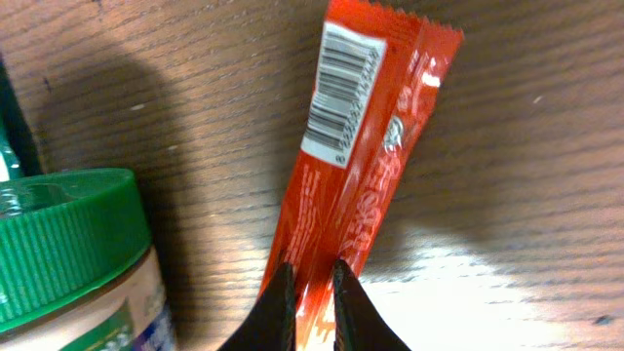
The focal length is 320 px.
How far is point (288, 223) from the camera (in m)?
0.096
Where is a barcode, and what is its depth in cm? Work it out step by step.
Location: (352, 52)
Endpoints: (316, 157), (356, 33)
Size in pixels = √((356 - 316)² + (157 - 33)²) = 130 px
True size ≈ 3.3 cm
Distance from the camera = focal length · true size / size in pixels = 320 · 3.3 / 130 = 8.1 cm
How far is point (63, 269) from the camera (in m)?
0.070
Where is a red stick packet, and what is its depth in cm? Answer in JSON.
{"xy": [388, 50], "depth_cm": 7.7}
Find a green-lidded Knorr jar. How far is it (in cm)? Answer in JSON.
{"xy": [83, 303], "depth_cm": 7.3}
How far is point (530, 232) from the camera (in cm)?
8.6
